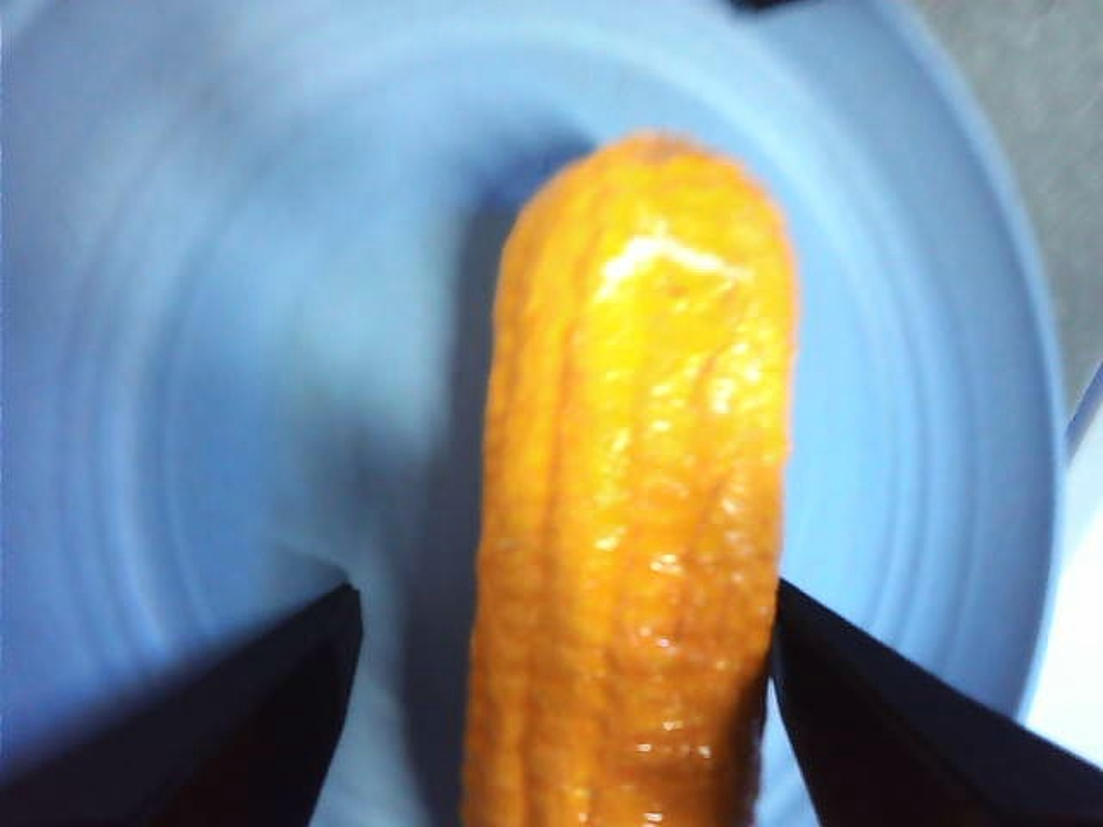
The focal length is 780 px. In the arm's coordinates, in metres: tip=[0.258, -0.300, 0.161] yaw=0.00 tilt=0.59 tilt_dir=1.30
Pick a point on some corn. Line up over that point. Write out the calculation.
Corn: at (629, 519)
Going straight down, the gripper lands at: (570, 602)
Gap right in the image ~ 0.004 m
Gap up in the image ~ 0.012 m
Image right, in the arm's axes = (cos(yaw), sin(yaw)) = (cos(0.00), sin(0.00)) = (1.000, 0.000)
Image up, in the arm's axes = (-sin(yaw), cos(yaw)) = (0.000, 1.000)
Move = gap right * image right + gap up * image up = 0.004 * (1.000, 0.000) + 0.012 * (0.000, 1.000) = (0.004, 0.012) m
Target = tip + move = (0.258, -0.300) + (0.004, 0.012) = (0.262, -0.288) m
Length of the move = sqrt(0.004**2 + 0.012**2) = 0.013 m
Lined up before moving (within 0.02 m)? 0.013 < 0.02, so yes
